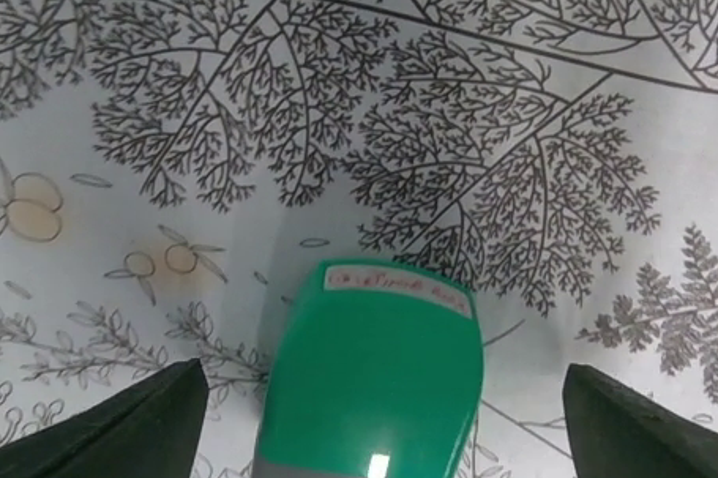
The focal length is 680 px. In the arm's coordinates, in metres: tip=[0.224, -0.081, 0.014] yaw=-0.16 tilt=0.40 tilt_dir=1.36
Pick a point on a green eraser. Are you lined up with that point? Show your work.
Green eraser: pixel (371, 404)
Spot straight below the gripper: (381, 379)
Error right in the picture ≈ -0.003 m
Error up in the picture ≈ 0.005 m, ignoring height (the point only appears below the landing spot because of the viewpoint)
Picture right, in the arm's axes = (cos(yaw), sin(yaw)) = (cos(-0.16), sin(-0.16)) = (0.987, -0.159)
Picture up, in the arm's axes = (-sin(yaw), cos(yaw)) = (0.159, 0.987)
Move = error right × picture right + error up × picture up = -0.003 × (0.987, -0.159) + 0.005 × (0.159, 0.987) = (-0.002, 0.005) m
Target = tip + move = (0.224, -0.081) + (-0.002, 0.005) = (0.222, -0.076) m
Length of the move = √((-0.002)² + 0.005²) = 0.005 m
Lined up (within 0.02 m)? 0.005 < 0.02, so yes
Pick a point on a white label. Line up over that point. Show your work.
White label: pixel (344, 278)
Spot straight below the gripper: (381, 379)
Error right in the picture ≈ -0.008 m
Error up in the picture ≈ 0.029 m
Picture right, in the arm's axes = (cos(yaw), sin(yaw)) = (cos(-0.16), sin(-0.16)) = (0.987, -0.159)
Picture up, in the arm's axes = (-sin(yaw), cos(yaw)) = (0.159, 0.987)
Move = error right × picture right + error up × picture up = -0.008 × (0.987, -0.159) + 0.029 × (0.159, 0.987) = (-0.003, 0.030) m
Target = tip + move = (0.224, -0.081) + (-0.003, 0.030) = (0.221, -0.051) m
Length of the move = √((-0.003)² + 0.030²) = 0.030 m
Lined up before the move (within 0.02 m)? 0.030 ≥ 0.02, so no
